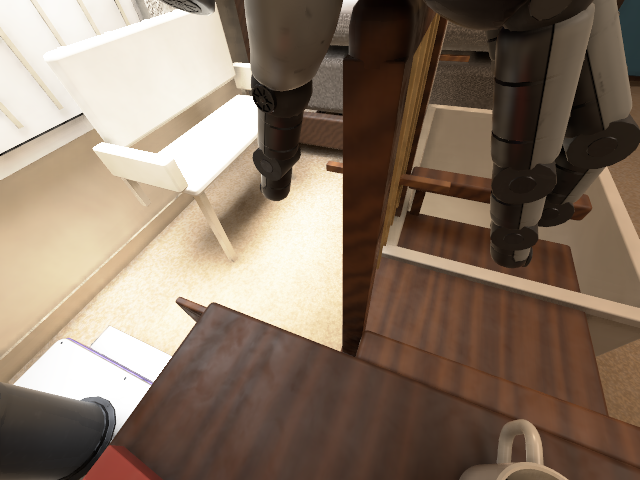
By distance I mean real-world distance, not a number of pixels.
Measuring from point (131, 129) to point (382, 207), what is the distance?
1221 mm

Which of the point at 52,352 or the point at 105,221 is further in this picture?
the point at 105,221

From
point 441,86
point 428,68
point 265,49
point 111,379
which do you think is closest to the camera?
point 265,49

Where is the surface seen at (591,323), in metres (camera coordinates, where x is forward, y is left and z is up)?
(0.678, -0.695, -0.214)

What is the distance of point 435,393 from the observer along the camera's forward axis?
0.31 metres

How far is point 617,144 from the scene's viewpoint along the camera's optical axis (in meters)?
0.14

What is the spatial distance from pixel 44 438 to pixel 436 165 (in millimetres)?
1832

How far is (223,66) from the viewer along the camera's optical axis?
1.41 metres

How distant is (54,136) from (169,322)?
87.6 cm

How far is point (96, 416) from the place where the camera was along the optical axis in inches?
28.52

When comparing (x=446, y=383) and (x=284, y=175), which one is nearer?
(x=284, y=175)

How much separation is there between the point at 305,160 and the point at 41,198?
4.821 feet

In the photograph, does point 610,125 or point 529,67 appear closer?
point 529,67

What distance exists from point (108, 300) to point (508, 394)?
65.21 inches

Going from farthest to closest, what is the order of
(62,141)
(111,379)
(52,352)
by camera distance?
(62,141) > (52,352) > (111,379)

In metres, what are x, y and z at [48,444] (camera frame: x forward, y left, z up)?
(0.591, 0.606, -0.457)

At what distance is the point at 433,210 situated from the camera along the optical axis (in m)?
1.54

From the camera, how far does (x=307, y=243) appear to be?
4.929 feet

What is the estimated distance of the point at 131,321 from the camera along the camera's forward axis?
1.26 m

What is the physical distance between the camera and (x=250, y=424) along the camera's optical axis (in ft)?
1.00

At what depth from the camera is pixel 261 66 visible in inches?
5.64

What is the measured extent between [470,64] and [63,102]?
182.3 cm

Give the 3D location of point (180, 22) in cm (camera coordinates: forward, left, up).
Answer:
(113.7, 59.9, 93.4)
